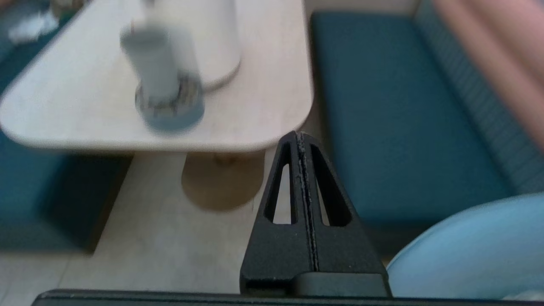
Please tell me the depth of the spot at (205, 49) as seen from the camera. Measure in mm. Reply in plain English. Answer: 523 millimetres from the camera.
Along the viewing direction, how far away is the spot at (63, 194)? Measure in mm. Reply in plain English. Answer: About 846 millimetres from the camera.
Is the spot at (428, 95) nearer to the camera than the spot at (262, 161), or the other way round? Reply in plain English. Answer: Pretty sure it's the spot at (428, 95).
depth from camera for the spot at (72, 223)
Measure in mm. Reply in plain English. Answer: Looks like 899 millimetres.
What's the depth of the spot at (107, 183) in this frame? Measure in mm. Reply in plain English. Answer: The camera is 1086 millimetres from the spot at (107, 183).
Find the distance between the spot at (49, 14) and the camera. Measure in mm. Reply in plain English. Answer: The depth is 1353 millimetres.
